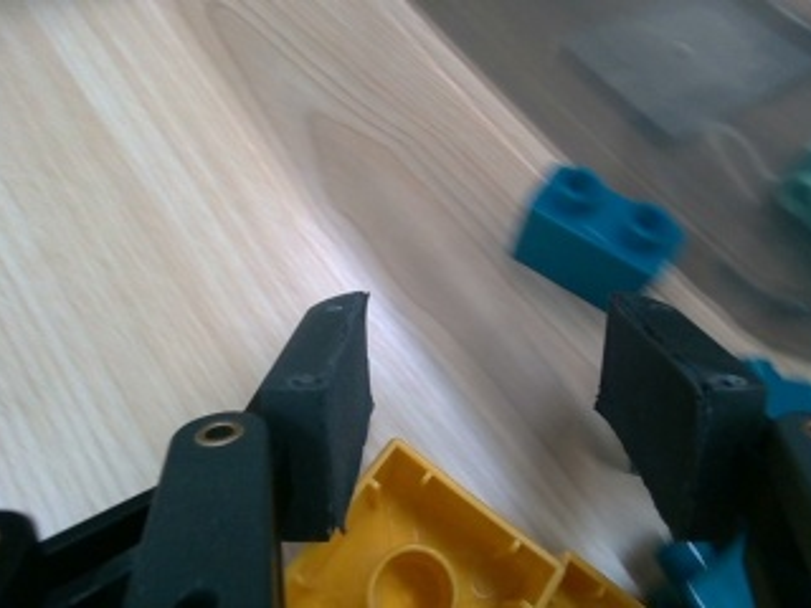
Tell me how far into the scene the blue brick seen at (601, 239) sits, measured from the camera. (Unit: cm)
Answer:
around 11.6 centimeters
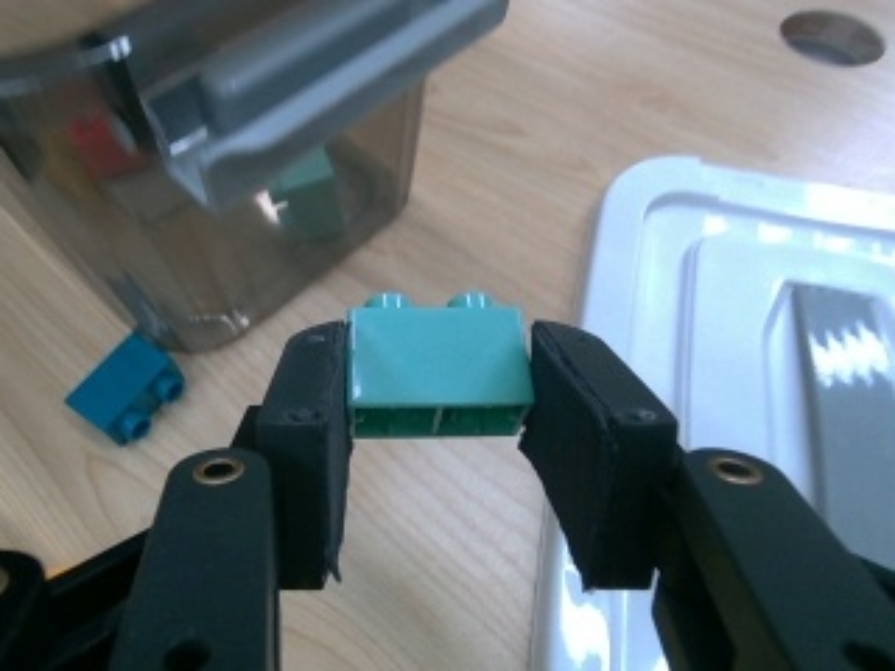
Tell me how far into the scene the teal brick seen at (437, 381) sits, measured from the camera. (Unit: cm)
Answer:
around 9.5 centimeters
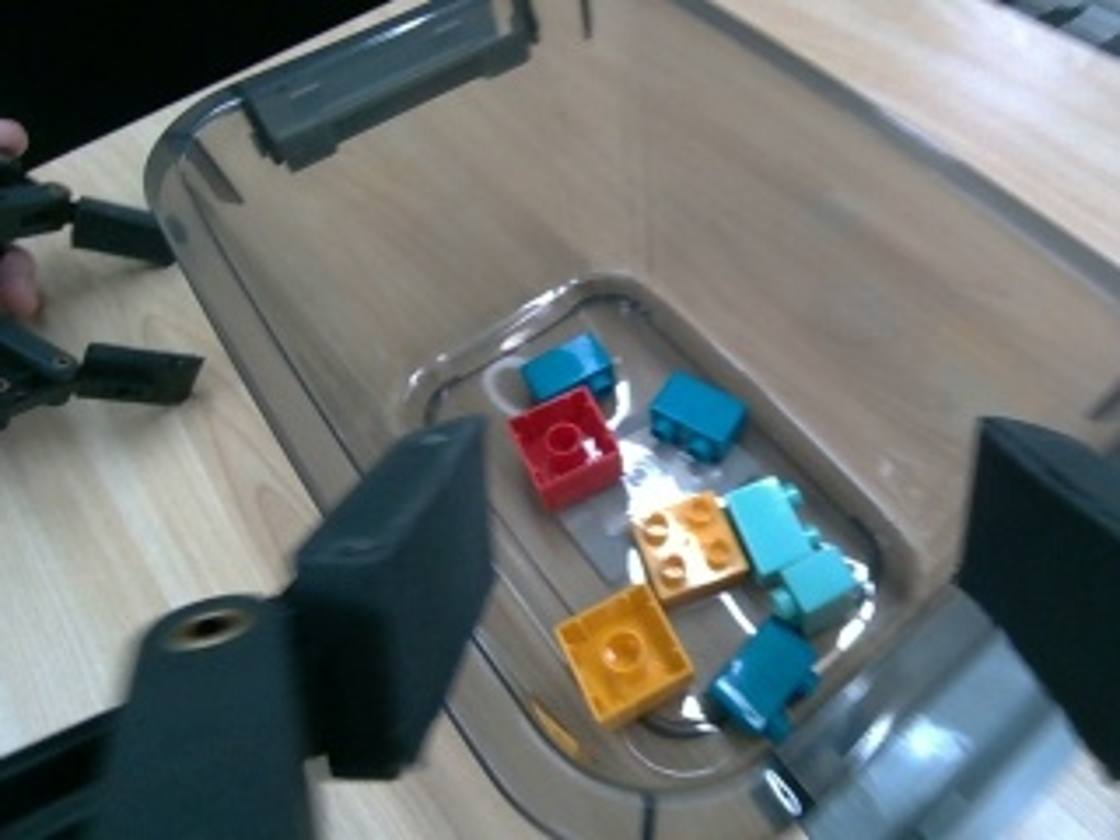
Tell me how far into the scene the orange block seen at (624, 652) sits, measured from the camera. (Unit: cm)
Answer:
around 23.6 centimeters
